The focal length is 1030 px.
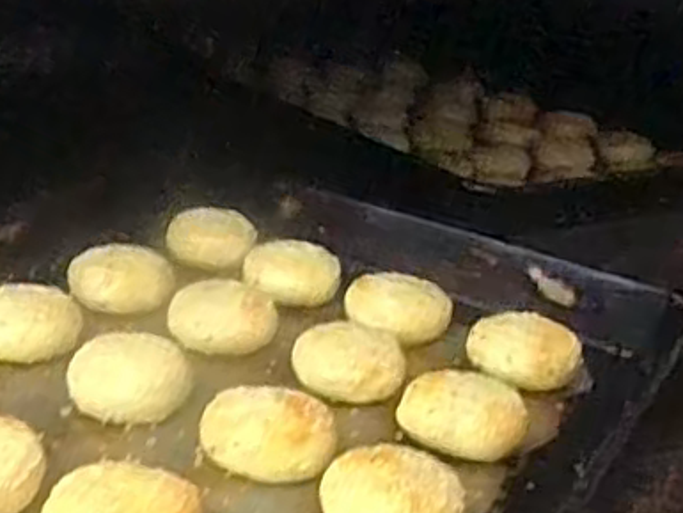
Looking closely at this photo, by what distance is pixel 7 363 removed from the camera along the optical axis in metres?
0.55

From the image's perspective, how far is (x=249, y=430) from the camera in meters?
0.47

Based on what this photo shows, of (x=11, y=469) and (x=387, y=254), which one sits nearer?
(x=11, y=469)

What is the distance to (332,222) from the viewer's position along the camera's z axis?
2.401 feet

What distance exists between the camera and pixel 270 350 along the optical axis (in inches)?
23.45

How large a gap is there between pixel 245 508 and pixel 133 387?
9.6cm

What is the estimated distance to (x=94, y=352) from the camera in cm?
52.9

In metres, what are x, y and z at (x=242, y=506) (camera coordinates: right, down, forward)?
(-0.044, 0.112, 0.458)

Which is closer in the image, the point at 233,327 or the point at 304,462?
the point at 304,462

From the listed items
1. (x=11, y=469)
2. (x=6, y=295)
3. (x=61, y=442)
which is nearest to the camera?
(x=11, y=469)

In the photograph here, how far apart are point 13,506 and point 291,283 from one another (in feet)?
0.88

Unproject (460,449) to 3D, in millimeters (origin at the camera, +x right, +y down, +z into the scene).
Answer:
(58, 95, 503)

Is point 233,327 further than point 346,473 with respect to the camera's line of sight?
Yes

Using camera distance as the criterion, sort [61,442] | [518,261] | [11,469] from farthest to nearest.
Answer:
[518,261] > [61,442] > [11,469]

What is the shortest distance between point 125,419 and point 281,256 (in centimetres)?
20.4

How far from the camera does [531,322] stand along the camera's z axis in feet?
2.00

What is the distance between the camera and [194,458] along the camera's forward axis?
494 millimetres

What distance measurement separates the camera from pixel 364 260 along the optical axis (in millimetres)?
720

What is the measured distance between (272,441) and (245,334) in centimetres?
13.1

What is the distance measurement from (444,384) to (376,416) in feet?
0.14

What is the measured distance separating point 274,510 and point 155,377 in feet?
0.33

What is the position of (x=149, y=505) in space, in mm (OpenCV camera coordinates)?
(-76, 99, 407)

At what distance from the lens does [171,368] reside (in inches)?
20.44
